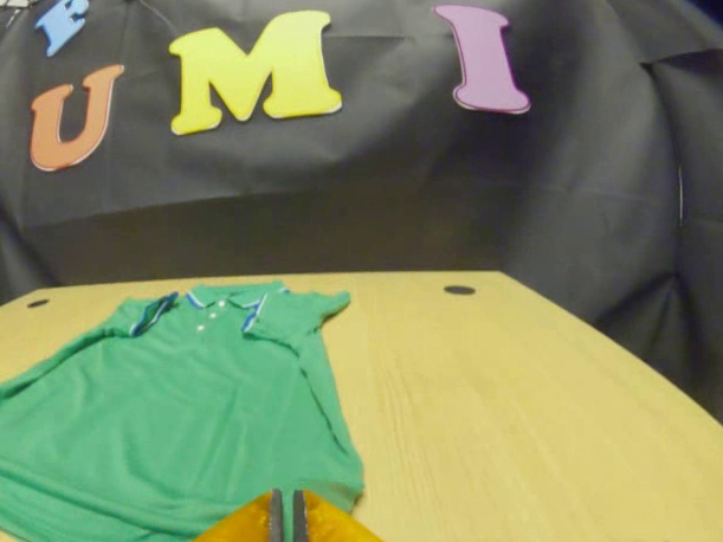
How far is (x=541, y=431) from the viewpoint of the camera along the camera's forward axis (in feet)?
0.83

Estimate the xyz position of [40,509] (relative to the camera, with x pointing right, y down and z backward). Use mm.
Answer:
(-205, 170, -130)

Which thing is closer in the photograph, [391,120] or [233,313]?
[233,313]

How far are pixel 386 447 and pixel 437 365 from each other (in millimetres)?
145

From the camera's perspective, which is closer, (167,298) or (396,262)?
(167,298)

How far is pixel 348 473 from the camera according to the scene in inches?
8.40

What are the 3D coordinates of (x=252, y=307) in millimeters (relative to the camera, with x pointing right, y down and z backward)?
(-160, 59, -539)

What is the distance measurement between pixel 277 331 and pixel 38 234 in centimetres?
77.3

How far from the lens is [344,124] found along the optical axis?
676 millimetres

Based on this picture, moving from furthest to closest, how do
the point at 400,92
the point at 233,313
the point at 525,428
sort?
the point at 400,92 → the point at 233,313 → the point at 525,428

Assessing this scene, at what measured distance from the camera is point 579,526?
0.15 meters

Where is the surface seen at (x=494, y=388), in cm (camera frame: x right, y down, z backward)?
(12.7, 11.7, -32.3)

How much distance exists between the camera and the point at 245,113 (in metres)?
0.68

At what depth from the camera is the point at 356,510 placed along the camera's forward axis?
0.18m

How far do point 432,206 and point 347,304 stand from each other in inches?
11.96

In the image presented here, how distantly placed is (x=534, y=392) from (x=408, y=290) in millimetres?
350

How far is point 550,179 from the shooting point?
68.0 centimetres

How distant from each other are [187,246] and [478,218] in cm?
59.4

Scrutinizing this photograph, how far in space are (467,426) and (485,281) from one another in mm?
468

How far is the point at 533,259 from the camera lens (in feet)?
2.40

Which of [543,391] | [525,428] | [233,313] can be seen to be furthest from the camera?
[233,313]

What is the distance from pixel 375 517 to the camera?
17.7cm

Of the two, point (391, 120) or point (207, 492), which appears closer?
point (207, 492)
